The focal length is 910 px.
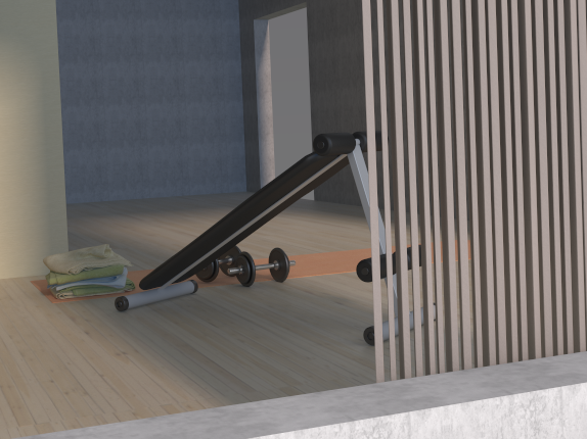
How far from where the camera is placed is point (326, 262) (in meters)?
5.17

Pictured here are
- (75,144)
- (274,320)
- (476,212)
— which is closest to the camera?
(476,212)

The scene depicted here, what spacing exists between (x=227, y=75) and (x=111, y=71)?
4.74 feet

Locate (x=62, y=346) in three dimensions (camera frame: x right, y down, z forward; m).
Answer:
(-0.85, 0.47, 3.33)

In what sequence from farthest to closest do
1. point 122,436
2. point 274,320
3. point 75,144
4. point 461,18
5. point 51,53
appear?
point 75,144
point 461,18
point 51,53
point 274,320
point 122,436

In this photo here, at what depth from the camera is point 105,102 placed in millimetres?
10373

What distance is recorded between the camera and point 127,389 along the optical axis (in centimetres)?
276

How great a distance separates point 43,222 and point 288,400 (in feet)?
11.8

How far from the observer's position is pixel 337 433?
1608 mm

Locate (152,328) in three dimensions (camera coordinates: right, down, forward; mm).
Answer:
(-560, 434, 3607)

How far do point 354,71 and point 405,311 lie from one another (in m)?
6.79

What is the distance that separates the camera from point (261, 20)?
34.8 ft

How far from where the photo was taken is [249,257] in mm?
4440

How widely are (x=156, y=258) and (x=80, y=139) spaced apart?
5.13 m

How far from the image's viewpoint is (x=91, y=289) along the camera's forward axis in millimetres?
4328

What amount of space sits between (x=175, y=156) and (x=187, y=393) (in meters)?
8.24

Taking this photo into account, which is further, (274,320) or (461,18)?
(461,18)

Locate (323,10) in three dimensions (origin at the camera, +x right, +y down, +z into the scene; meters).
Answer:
(0.30, -2.07, 8.95)

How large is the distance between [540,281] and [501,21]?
58cm

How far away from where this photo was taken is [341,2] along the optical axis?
8610mm

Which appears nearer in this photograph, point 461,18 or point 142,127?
point 461,18

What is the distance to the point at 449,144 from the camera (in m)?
1.90
